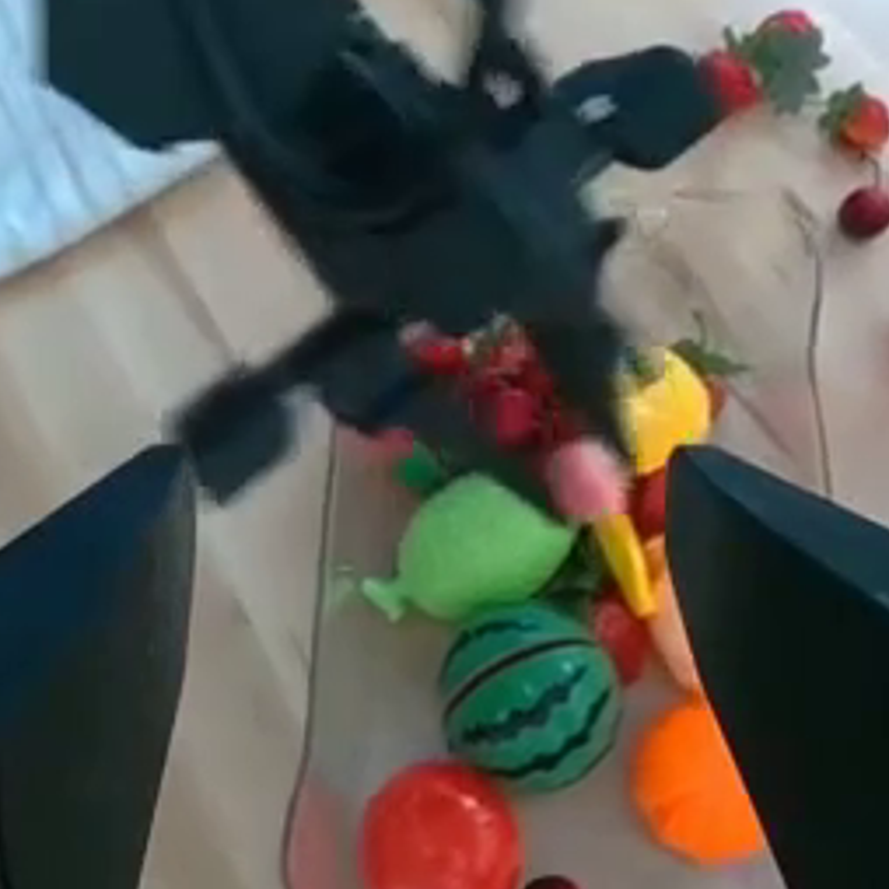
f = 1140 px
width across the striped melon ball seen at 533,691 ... 5.9 centimetres.
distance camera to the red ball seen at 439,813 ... 36.9 centimetres.
